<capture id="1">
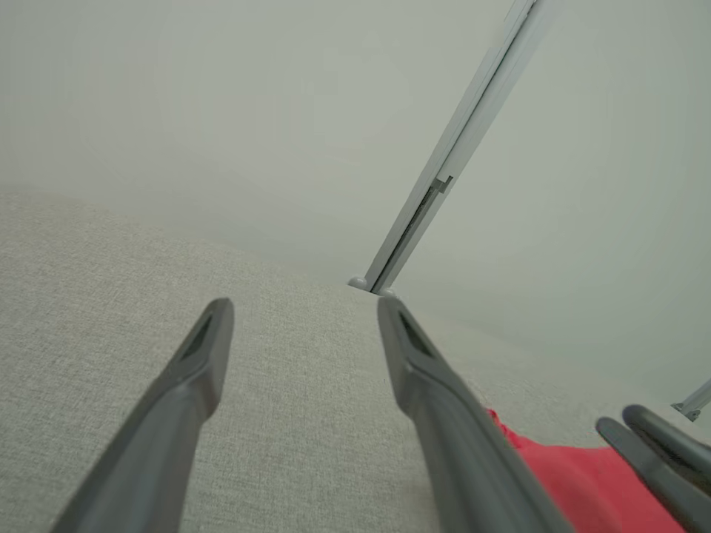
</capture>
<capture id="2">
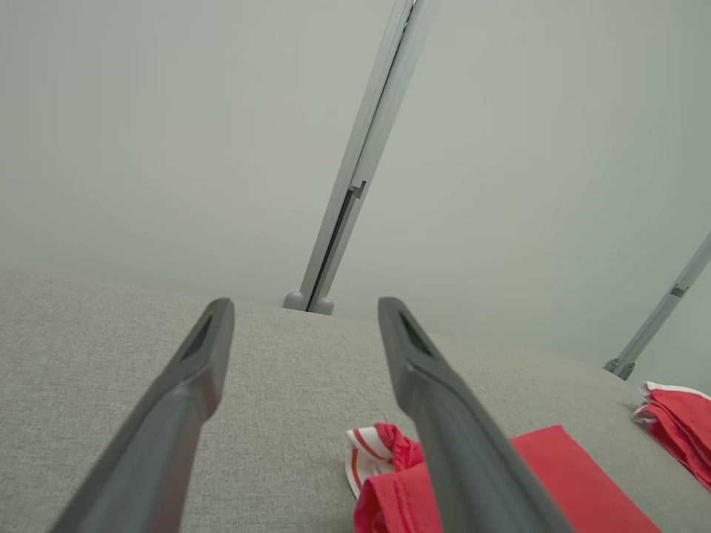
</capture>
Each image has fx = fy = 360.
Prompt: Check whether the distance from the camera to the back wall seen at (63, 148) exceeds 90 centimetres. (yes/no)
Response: no

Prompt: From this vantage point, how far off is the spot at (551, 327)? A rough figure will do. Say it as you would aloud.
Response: one hundred centimetres

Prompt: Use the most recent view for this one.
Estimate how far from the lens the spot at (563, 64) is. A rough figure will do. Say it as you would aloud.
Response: seventy-four centimetres

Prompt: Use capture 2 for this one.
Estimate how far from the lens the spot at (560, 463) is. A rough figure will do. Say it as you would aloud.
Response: twenty-six centimetres

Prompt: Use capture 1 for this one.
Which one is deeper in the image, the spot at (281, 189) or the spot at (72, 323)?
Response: the spot at (281, 189)

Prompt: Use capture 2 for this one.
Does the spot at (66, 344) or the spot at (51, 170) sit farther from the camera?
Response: the spot at (51, 170)

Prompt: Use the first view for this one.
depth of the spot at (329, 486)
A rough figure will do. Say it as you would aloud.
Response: nineteen centimetres

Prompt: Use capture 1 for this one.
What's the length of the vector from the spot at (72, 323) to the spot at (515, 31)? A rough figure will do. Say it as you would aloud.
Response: seventy-four centimetres

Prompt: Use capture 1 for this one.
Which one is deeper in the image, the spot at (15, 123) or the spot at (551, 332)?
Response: the spot at (551, 332)

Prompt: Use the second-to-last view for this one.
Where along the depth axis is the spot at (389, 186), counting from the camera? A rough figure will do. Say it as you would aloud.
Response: sixty-nine centimetres

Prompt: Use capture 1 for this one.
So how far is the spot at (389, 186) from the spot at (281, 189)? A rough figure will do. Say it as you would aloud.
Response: twenty centimetres

